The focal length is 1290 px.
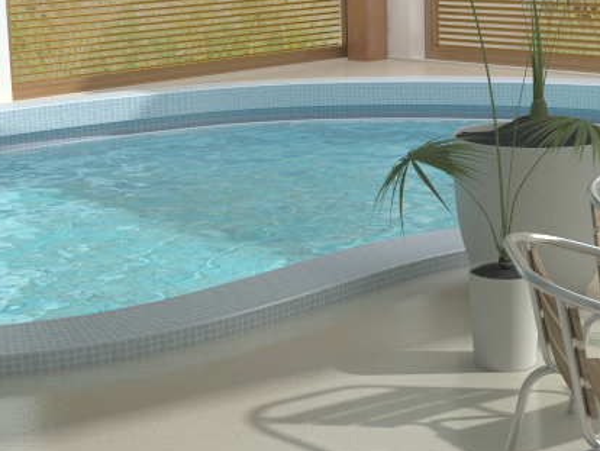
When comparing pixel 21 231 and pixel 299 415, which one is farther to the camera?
pixel 21 231

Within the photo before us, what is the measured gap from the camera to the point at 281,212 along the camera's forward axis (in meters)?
7.89

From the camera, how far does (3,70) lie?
10.9 meters

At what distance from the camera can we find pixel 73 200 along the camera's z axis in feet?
27.5

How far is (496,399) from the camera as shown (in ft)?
13.5

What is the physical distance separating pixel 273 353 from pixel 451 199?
3707 mm

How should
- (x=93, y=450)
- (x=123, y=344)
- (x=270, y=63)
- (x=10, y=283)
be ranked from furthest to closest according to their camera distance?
(x=270, y=63) > (x=10, y=283) > (x=123, y=344) > (x=93, y=450)

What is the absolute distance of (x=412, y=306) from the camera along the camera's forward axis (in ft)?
16.7

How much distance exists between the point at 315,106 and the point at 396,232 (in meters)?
4.23

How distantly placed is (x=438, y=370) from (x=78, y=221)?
3.91m

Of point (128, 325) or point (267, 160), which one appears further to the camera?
point (267, 160)

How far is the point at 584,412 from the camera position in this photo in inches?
113

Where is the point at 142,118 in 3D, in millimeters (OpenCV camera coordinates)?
(-1336, -911, 10857)

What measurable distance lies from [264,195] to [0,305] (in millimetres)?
2601

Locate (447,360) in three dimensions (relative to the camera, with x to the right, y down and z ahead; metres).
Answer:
(0.51, 0.46, 4.49)

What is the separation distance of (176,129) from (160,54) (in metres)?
7.77

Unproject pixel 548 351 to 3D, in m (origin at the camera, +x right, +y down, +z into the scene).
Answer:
(0.64, 0.32, 3.36)

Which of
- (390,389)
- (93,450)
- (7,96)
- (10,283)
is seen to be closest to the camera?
(93,450)

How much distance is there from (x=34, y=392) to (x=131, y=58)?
14652 millimetres

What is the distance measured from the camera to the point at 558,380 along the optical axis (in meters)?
4.27

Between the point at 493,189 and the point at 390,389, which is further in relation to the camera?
the point at 493,189

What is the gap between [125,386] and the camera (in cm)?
433

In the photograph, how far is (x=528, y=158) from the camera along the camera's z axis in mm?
4832
